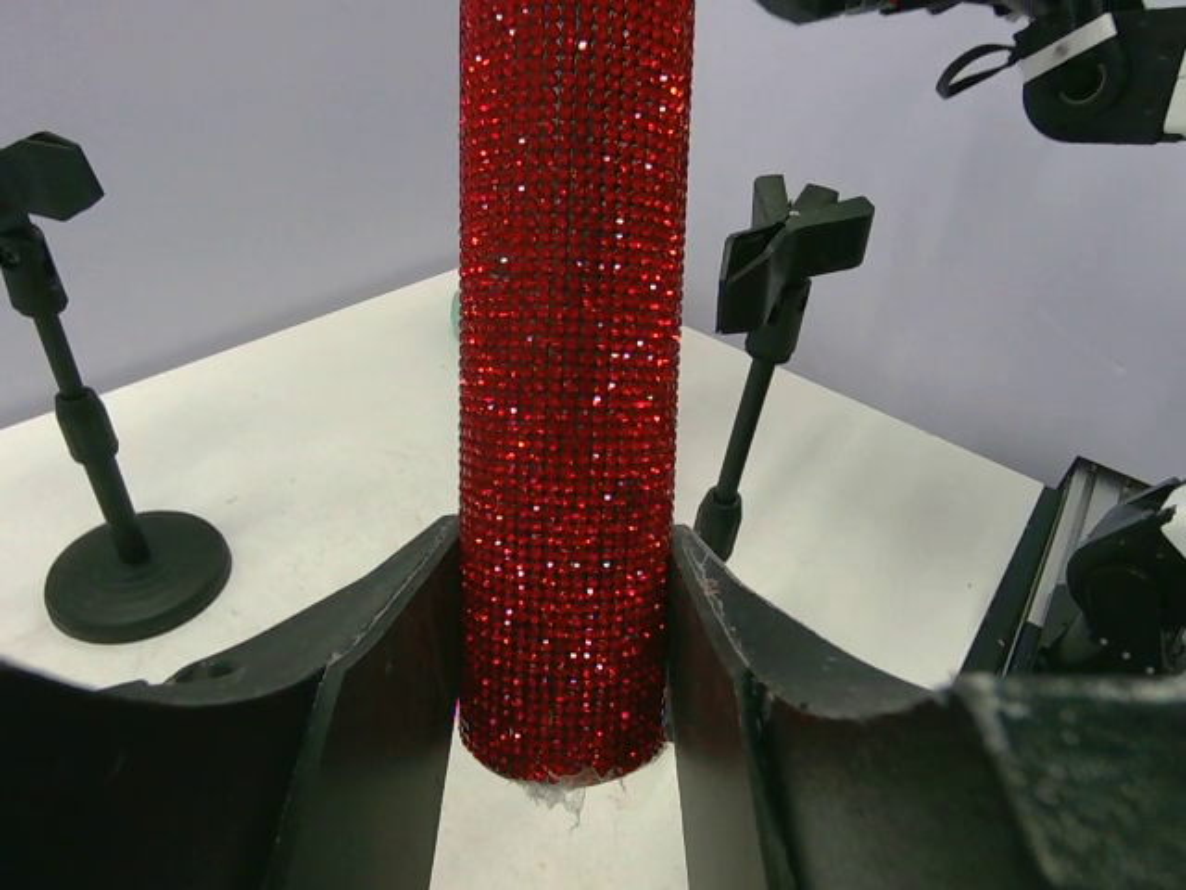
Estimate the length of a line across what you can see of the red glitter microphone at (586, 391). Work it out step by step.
Actual size ≈ 3.5 cm
Edge pixels: (463, 390), (676, 392)
Size in pixels = √((676 − 463)² + (392 − 390)²) = 213 px
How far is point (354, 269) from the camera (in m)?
0.83
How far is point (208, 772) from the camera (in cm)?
5.1
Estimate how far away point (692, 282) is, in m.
0.90
